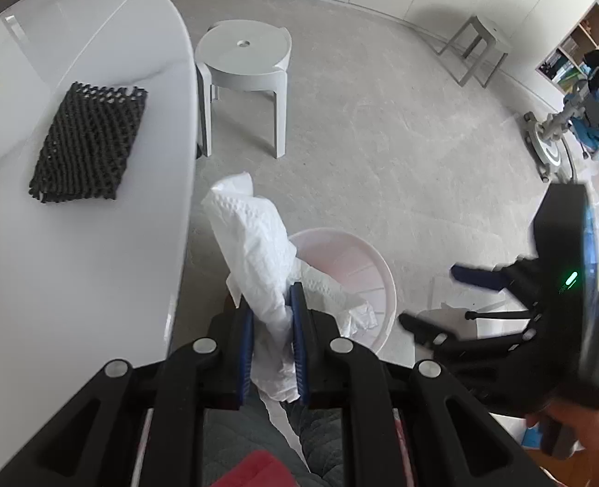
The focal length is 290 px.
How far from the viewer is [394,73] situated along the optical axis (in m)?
1.302

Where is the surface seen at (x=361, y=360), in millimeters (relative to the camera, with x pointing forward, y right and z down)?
(74, 18, 33)

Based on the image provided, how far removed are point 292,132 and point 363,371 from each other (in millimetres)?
1151

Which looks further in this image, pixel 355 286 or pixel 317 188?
pixel 317 188

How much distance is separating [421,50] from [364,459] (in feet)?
6.667

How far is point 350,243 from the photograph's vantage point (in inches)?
19.60

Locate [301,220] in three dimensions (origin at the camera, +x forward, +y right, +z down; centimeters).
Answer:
(103.5, 0.8, -8.4)

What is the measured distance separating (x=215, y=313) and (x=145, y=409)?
2.958 ft

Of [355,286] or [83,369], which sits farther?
[355,286]

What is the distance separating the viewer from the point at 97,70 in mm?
237

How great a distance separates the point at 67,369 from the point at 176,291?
5.46 inches

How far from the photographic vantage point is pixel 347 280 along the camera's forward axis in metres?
0.609

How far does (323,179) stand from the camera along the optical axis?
1086 mm

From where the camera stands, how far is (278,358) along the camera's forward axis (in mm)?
110

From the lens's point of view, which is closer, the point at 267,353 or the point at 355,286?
the point at 267,353

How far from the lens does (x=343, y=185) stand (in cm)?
109.4

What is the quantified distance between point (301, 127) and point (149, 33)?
910 millimetres

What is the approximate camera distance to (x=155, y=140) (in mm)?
231

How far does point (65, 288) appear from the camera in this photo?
0.620 feet

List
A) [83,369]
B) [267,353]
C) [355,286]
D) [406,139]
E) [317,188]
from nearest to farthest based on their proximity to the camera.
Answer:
[267,353]
[83,369]
[355,286]
[317,188]
[406,139]

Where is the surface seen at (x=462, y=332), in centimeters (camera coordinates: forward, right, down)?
(106.0, 71.8, 39.5)

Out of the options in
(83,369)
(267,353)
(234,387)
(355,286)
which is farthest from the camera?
(355,286)

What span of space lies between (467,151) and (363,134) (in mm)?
618
